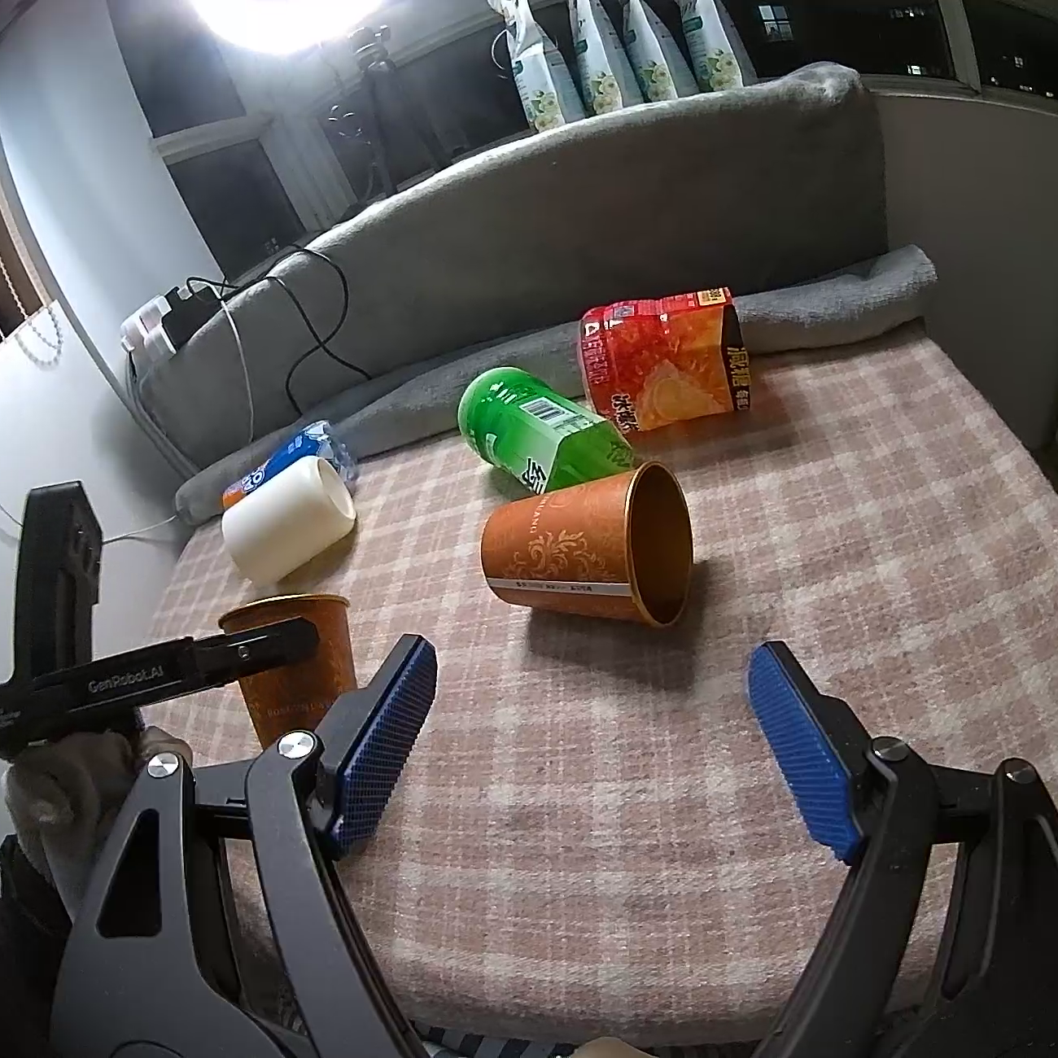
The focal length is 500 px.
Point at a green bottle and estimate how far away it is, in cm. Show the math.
Location: (540, 435)
Edge pixels: (517, 481), (568, 398)
Span in the image = √((568 − 517)² + (481 − 398)²) = 97 px
True span ≈ 5.6 cm
Depth = focal length × true span / span in the image = 500 × 5.6 / 97 = 28.9 cm
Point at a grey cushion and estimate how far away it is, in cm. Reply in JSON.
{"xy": [585, 212], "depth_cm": 33.0}
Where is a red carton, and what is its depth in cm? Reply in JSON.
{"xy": [662, 366], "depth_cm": 27.3}
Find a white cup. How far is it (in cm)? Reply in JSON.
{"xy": [287, 517], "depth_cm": 32.3}
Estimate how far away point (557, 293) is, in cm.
38.1
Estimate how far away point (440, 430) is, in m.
0.42
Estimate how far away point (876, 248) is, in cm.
32.6
